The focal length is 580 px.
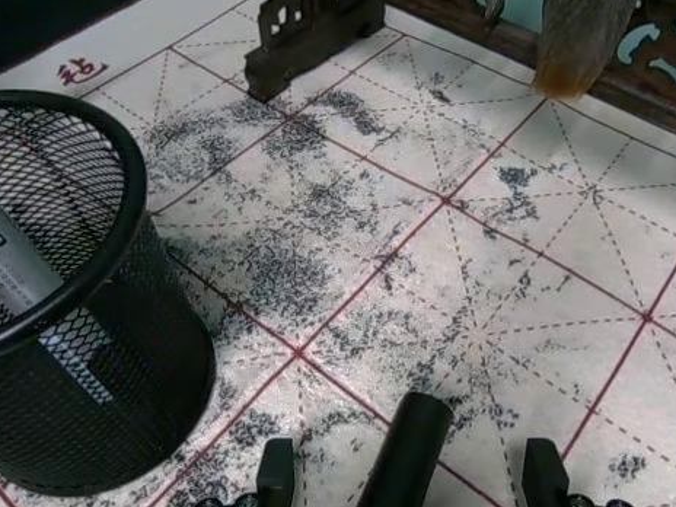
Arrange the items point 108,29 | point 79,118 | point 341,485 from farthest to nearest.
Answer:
point 108,29, point 341,485, point 79,118

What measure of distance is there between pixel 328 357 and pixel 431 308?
46mm

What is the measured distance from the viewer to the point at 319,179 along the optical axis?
10.94 inches

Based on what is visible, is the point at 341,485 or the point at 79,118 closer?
the point at 79,118

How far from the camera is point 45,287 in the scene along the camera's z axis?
6.75 inches

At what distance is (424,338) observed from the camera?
0.728 feet

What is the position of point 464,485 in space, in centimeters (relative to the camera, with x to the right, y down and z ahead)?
(4.2, 7.8, 18.7)

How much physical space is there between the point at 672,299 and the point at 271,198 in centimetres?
18.0

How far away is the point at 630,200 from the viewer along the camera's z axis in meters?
0.260

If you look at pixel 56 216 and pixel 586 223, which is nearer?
pixel 56 216

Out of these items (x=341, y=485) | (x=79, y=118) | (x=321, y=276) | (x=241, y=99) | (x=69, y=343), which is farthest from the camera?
(x=241, y=99)

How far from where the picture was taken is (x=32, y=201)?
0.659ft

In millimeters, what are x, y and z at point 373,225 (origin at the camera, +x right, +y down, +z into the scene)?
(16, -13, 258)

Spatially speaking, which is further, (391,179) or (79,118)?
(391,179)

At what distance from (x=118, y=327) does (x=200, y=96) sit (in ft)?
0.654

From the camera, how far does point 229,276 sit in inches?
9.66

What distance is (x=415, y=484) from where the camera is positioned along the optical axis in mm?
175

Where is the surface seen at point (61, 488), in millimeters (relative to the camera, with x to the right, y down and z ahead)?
(-89, 76, 188)

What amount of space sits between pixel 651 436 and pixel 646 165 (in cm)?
14.2

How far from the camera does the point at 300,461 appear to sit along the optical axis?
19.6cm

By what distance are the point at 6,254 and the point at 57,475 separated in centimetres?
7.0

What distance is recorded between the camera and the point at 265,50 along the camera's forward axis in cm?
30.1

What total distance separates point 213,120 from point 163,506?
0.194m
